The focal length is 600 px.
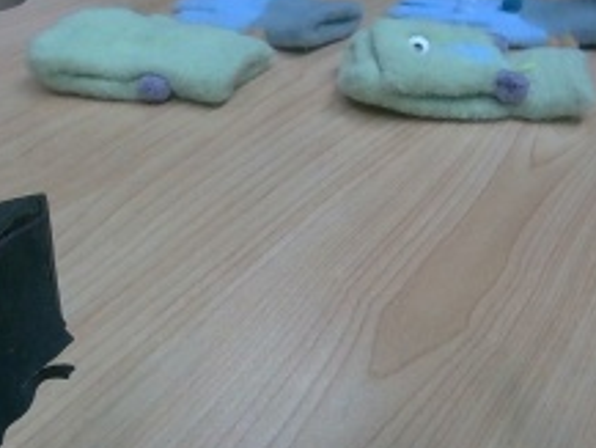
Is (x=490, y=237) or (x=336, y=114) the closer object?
(x=490, y=237)

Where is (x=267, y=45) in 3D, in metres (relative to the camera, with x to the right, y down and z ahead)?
(-0.016, -0.095, 0.313)

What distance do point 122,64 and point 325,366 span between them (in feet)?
0.63

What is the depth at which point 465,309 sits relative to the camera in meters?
0.18

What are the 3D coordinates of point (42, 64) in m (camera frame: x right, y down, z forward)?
(-0.126, -0.078, 0.288)

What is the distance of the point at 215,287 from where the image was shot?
18.7 cm

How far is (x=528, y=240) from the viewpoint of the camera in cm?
20.5

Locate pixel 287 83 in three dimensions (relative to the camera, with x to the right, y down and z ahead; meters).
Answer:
(-0.006, -0.072, 0.306)

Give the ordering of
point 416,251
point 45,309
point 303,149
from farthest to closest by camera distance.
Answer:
point 303,149, point 416,251, point 45,309

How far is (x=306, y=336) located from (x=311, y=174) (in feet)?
0.28

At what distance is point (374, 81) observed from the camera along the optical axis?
269mm

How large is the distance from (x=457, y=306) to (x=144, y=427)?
0.312 ft

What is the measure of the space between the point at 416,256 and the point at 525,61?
0.14m

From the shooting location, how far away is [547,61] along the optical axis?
0.28 metres

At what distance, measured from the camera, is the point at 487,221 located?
214mm

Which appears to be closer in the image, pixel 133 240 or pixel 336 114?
pixel 133 240

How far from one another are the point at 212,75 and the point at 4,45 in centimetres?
15.9

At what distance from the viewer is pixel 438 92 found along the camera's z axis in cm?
26.7

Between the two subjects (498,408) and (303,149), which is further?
(303,149)

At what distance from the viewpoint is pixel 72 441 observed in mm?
145

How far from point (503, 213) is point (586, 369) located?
70mm

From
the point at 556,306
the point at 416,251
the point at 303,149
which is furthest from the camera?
the point at 303,149

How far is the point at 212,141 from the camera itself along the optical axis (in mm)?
259
